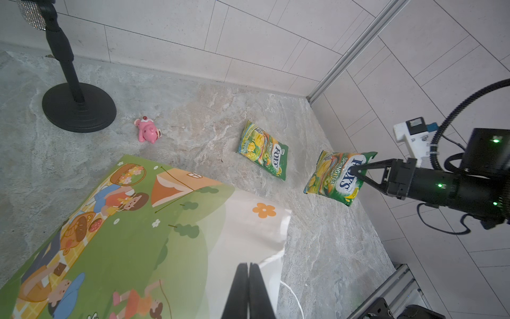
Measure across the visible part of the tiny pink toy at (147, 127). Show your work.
Physical size ≈ 6.2 cm
Edge pixels: (144, 116), (151, 143)
Apparent size = √((151 − 144)² + (143 − 116)²) = 28 px
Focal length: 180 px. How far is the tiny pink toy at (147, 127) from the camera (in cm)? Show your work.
Distance from the camera = focal length × physical size ÷ apparent size = 180 × 6.2 ÷ 28 = 39.9 cm
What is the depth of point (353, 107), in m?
0.73
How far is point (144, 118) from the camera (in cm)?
41.0
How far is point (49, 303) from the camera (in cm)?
17.5
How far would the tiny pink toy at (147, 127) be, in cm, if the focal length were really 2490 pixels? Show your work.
Distance from the camera = focal length × physical size ÷ apparent size = 2490 × 6.2 ÷ 28 = 551.4 cm
